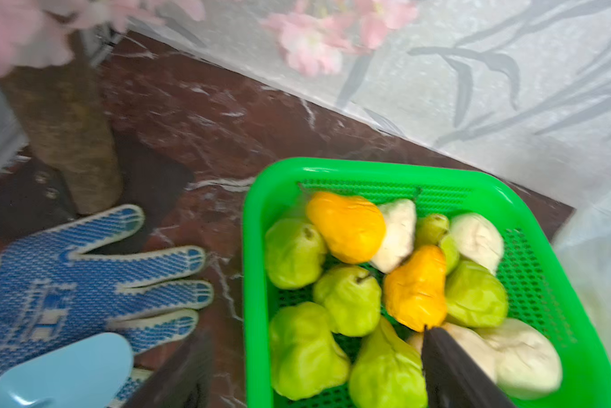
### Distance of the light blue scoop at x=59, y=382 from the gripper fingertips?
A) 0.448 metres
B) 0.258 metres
B) 0.258 metres

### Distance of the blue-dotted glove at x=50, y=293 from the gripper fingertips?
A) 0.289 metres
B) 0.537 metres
A) 0.289 metres

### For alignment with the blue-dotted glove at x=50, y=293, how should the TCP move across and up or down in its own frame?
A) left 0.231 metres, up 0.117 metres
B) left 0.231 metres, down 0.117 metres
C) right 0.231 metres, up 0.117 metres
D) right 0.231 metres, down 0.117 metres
B) left 0.231 metres, down 0.117 metres

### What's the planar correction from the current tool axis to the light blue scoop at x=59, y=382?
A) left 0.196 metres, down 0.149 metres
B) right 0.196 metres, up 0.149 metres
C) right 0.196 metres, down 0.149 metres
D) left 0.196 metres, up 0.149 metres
A) left 0.196 metres, down 0.149 metres

